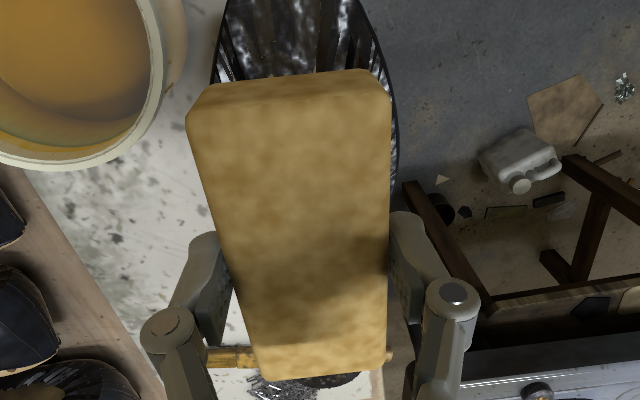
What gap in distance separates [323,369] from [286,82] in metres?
0.104

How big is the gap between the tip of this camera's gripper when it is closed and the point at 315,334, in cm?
3.0

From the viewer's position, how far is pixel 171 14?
0.171 metres

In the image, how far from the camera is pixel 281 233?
0.100m

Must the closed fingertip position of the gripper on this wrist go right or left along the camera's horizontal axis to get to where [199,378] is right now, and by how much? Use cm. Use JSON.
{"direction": "left", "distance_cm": 2.2}

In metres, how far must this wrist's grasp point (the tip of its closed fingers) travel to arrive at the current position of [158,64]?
0.100

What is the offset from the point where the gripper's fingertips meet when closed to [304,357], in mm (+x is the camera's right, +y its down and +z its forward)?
(-2, 40, 12)

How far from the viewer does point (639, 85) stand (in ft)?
2.567

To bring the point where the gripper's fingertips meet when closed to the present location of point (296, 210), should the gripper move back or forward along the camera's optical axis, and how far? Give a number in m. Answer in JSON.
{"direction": "back", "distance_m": 0.023}

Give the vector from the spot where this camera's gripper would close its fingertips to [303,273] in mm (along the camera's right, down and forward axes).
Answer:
(-1, 5, -10)

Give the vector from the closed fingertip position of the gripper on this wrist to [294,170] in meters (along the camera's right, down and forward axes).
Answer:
(-0.003, -0.025, -0.029)

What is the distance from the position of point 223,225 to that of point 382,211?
43 mm

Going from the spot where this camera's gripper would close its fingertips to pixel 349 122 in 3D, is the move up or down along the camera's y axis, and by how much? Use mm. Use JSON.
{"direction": "up", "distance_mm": 35}

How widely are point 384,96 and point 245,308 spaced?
0.254ft

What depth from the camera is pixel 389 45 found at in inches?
27.79

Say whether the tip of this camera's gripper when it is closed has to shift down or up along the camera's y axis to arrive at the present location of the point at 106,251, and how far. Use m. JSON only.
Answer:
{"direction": "down", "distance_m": 0.022}

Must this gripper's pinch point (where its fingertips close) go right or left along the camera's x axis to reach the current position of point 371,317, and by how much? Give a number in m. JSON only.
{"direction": "right", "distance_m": 0.021}

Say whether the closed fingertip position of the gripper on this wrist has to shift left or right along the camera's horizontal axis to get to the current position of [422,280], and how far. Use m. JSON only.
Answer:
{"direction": "right", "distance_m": 0.032}

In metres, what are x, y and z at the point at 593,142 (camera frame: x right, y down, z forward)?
(0.642, -0.135, 0.847)

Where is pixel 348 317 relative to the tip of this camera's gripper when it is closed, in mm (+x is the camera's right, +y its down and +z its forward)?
(13, 22, 2)
